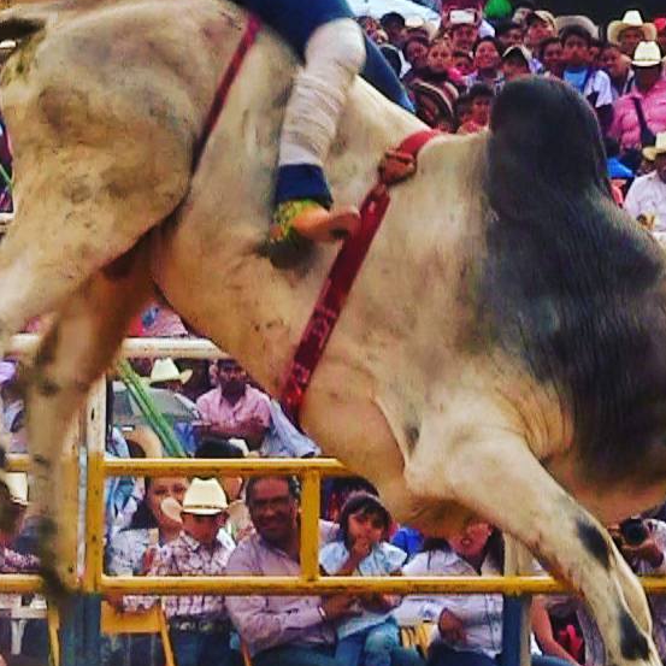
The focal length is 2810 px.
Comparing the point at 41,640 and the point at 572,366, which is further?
the point at 41,640

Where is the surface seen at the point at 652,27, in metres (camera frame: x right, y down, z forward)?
(2.03, -1.95, 17.88)

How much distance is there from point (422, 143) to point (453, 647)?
3.45m

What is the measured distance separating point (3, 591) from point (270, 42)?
9.40 feet

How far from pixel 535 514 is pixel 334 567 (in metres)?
3.50

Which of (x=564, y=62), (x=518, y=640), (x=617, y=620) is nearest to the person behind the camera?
(x=617, y=620)

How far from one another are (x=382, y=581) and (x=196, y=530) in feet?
2.55

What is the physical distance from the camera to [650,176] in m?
14.7

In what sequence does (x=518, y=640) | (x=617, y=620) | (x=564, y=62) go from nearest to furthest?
1. (x=617, y=620)
2. (x=518, y=640)
3. (x=564, y=62)

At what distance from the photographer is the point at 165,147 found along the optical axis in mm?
6983

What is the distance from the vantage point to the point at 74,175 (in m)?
7.03

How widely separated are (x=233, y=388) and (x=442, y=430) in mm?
4007

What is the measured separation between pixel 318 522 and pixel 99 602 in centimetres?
79

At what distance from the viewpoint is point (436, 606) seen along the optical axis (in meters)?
10.5

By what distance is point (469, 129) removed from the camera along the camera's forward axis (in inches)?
524

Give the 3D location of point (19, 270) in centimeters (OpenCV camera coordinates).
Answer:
(-78, -16, 702)

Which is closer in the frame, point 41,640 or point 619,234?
point 619,234

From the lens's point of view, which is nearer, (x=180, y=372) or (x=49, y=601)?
(x=49, y=601)

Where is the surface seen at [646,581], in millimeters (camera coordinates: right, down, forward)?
(1073, 850, 9637)

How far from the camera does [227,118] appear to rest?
23.1 ft

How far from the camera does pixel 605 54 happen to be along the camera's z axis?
682 inches

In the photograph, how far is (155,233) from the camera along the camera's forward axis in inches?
283

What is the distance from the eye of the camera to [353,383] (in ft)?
22.8
